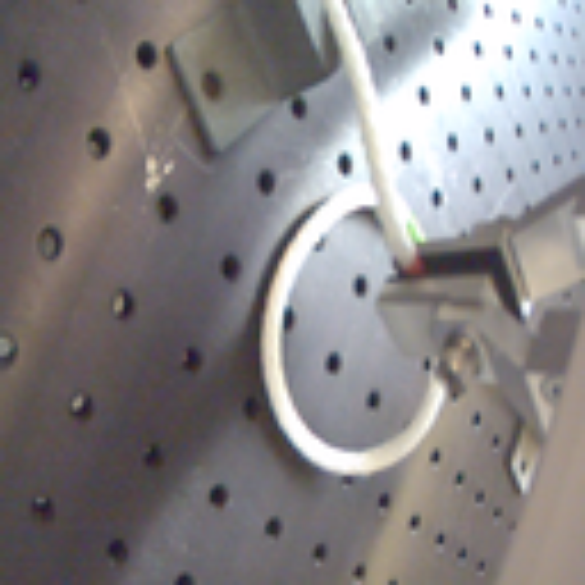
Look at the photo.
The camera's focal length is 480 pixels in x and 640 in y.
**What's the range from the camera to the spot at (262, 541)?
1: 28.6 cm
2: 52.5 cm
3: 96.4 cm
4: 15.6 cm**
4

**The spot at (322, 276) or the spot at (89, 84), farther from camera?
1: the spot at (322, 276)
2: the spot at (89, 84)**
1

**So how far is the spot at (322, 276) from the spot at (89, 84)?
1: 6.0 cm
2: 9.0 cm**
2

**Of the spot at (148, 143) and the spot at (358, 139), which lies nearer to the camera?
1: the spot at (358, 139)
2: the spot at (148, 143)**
2

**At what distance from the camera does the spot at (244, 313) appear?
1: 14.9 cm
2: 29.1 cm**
1

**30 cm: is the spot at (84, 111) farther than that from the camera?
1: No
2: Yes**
1

